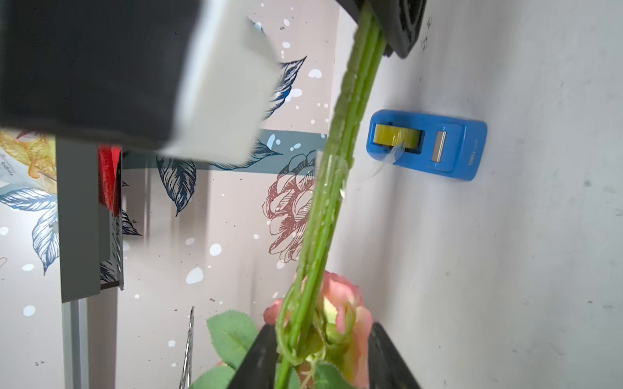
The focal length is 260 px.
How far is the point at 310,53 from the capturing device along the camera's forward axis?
0.535 metres

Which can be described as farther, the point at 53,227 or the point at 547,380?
the point at 53,227

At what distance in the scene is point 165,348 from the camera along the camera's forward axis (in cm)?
54.9

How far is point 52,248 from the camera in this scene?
453mm

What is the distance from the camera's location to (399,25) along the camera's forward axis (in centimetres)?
10.5

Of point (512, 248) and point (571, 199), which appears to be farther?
point (512, 248)

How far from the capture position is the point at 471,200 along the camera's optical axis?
242 mm

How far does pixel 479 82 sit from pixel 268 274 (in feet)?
1.676

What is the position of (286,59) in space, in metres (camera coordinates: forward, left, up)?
(0.523, 0.049, 0.255)

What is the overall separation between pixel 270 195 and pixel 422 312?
14.29 inches

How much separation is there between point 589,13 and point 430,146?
129 millimetres

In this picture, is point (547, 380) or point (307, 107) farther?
point (307, 107)

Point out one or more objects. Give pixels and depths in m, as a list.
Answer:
- small blue plastic tape dispenser (461, 149): 0.225 m

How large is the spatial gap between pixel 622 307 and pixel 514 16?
208 millimetres

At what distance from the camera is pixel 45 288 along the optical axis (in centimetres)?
45.9

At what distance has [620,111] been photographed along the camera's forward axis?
6.01 inches

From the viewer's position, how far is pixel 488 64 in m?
0.228

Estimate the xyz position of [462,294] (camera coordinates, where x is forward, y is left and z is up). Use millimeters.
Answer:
(251, -144, -89)
